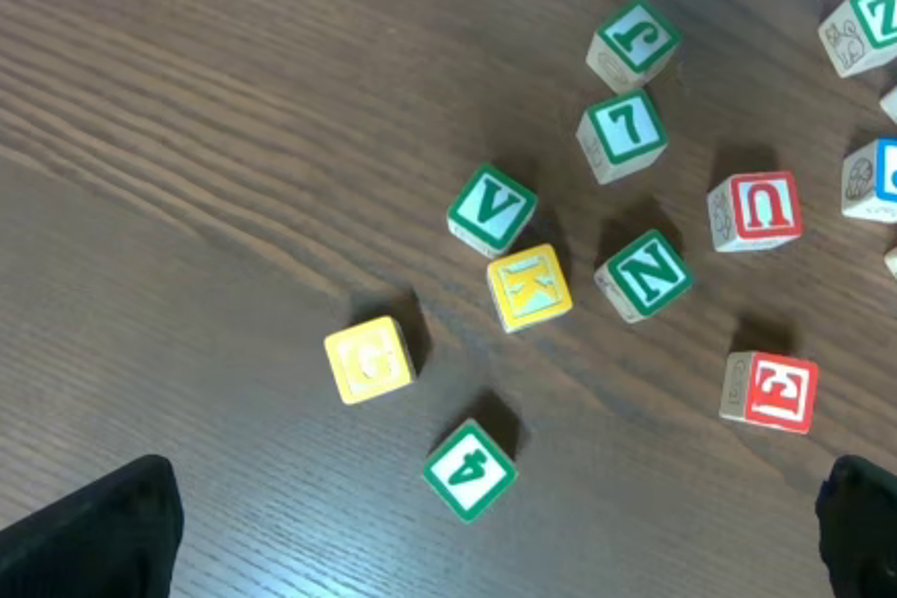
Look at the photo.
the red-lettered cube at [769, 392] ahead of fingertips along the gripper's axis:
159 mm
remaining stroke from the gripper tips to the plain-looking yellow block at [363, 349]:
166 mm
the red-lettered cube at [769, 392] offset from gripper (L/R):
118 mm to the right
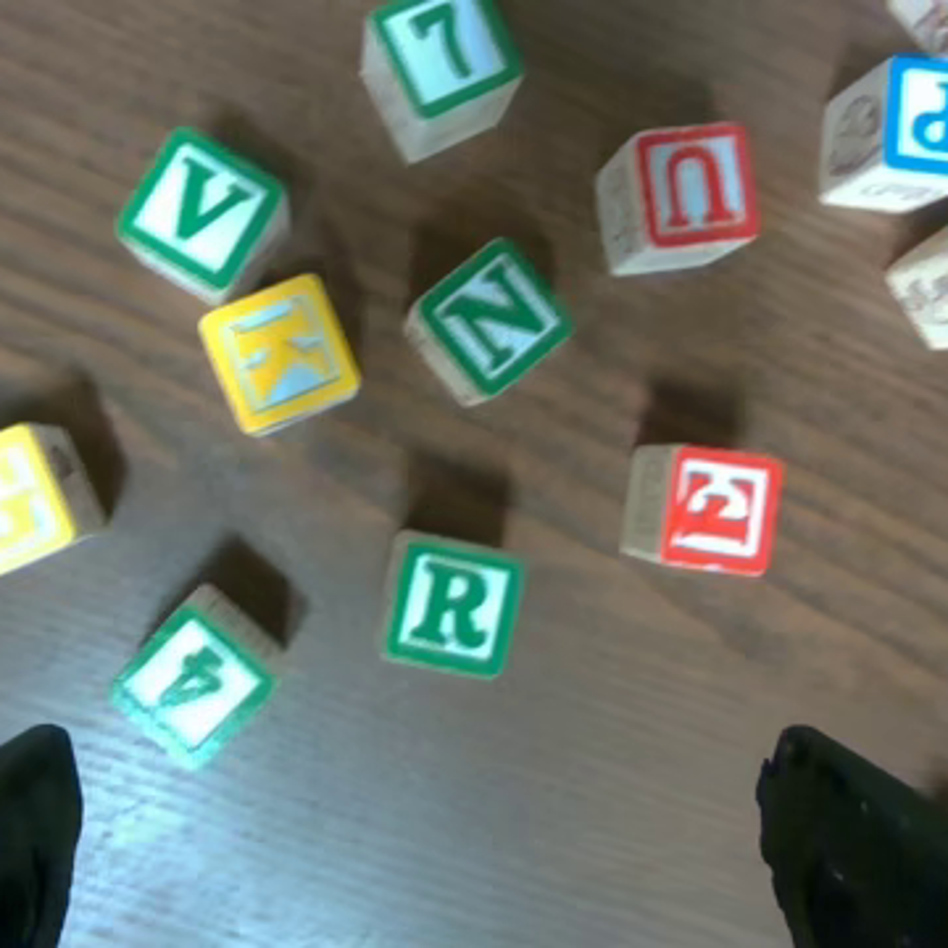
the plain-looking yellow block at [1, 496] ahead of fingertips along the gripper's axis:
104 mm
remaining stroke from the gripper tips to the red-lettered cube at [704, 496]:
120 mm
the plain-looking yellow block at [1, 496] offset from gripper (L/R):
95 mm to the left
